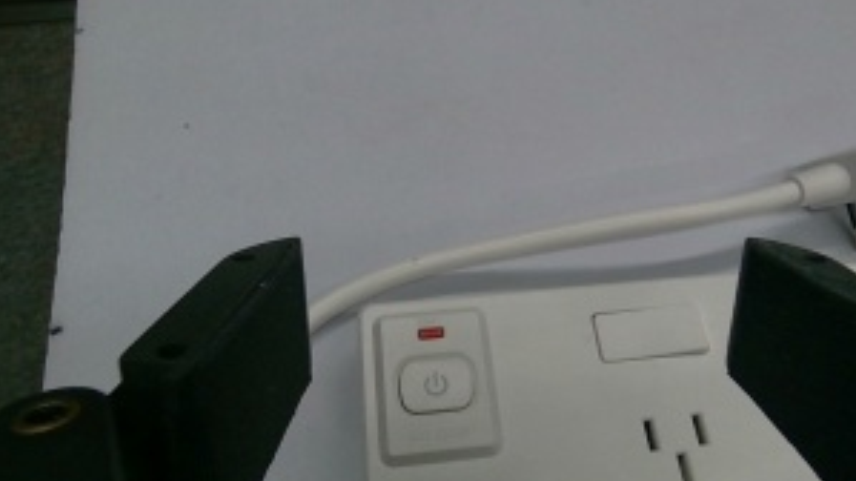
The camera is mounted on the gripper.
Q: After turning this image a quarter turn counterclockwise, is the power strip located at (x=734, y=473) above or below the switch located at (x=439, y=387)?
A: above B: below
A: A
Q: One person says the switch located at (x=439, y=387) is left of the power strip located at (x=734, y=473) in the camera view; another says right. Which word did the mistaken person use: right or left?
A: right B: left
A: A
